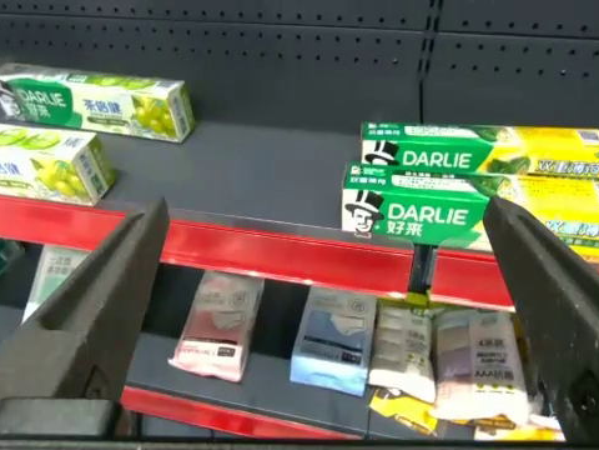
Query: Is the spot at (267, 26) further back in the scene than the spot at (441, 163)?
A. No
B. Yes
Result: B
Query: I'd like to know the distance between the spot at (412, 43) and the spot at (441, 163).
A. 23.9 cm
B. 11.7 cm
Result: A
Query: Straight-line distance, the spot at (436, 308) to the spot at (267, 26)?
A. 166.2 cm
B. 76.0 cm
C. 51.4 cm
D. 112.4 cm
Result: C
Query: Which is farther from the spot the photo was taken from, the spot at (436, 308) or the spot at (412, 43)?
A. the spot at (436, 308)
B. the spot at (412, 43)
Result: A
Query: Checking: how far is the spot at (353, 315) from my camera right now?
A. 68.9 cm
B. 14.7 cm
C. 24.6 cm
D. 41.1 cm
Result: A
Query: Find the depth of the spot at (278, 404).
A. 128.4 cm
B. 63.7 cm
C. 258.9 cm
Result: B
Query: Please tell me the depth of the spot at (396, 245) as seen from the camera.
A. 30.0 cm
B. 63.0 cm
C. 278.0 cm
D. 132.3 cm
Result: A
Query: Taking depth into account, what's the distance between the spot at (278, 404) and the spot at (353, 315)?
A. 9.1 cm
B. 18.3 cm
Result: B
